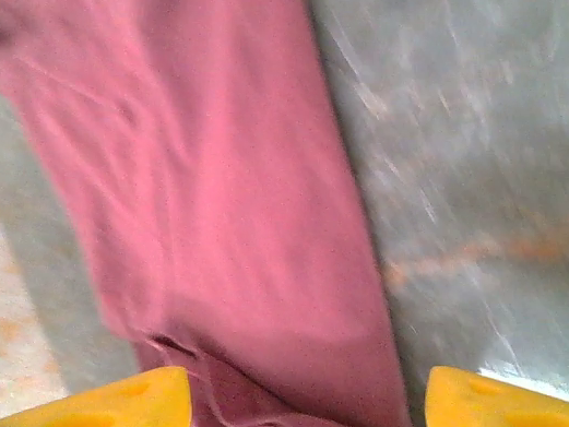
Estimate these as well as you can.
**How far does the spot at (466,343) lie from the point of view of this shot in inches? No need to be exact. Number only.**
5

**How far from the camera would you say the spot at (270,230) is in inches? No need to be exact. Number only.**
6

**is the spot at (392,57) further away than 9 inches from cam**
no

